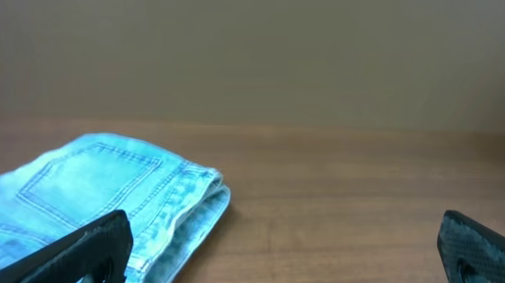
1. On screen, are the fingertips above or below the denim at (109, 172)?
below
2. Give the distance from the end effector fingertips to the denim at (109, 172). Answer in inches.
15.4 inches
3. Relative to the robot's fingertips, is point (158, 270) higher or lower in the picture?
lower
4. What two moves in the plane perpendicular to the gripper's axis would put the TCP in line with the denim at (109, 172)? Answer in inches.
9.1 inches left / 6.9 inches down
